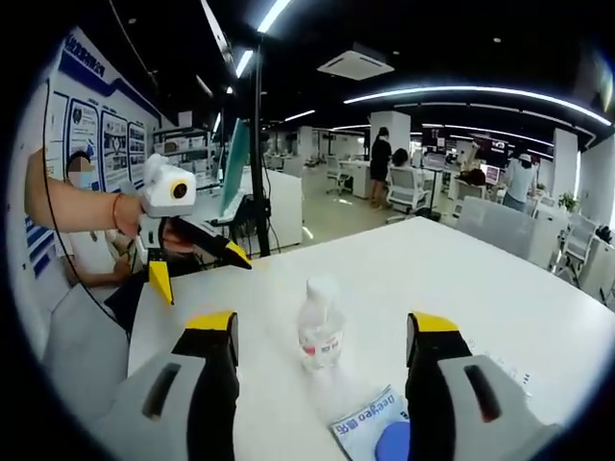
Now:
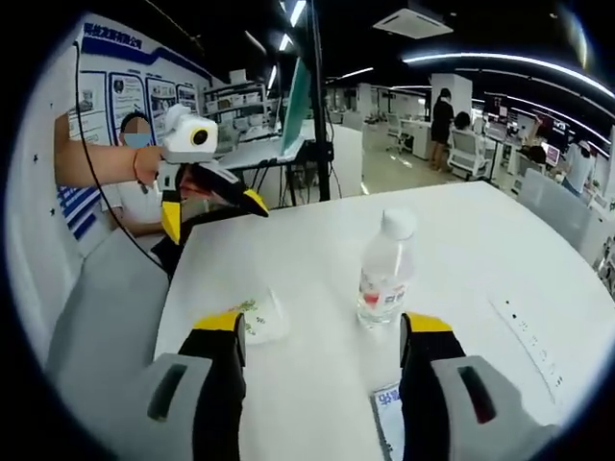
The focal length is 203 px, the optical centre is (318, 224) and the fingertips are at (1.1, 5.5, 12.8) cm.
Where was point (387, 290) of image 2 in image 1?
[321, 342]
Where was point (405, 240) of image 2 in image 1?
[328, 305]
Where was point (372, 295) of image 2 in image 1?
[309, 347]
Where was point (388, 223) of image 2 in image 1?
[312, 292]
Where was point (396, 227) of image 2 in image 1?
[318, 296]
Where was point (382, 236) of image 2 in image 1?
[310, 302]
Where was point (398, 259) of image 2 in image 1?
[325, 319]
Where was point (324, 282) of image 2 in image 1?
[269, 335]
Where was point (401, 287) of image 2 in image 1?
[333, 339]
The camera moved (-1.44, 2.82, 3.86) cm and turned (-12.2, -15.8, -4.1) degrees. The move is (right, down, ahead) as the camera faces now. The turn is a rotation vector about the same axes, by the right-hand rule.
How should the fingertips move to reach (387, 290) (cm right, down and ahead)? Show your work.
Match in image 1: (321, 342)
Lens distortion: too large to triangulate
Estimated depth ~ 18.5 cm
Right of the camera ~ 6.8 cm
Down from the camera ~ 6.6 cm
Offset = (right, down, depth) - fingertips = (6.8, 6.6, 18.5) - (1.1, 5.5, 12.8) = (5.7, 1.1, 5.7) cm
Between the fingers? no
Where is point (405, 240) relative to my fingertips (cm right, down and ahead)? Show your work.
Match in image 1: (328, 305)
Lens distortion: too large to triangulate
Estimated depth ~ 17.1 cm
Right of the camera ~ 7.8 cm
Down from the camera ~ 1.5 cm
Offset = (right, down, depth) - fingertips = (7.8, 1.5, 17.1) - (1.1, 5.5, 12.8) = (6.7, -4.0, 4.3) cm
Between the fingers? no
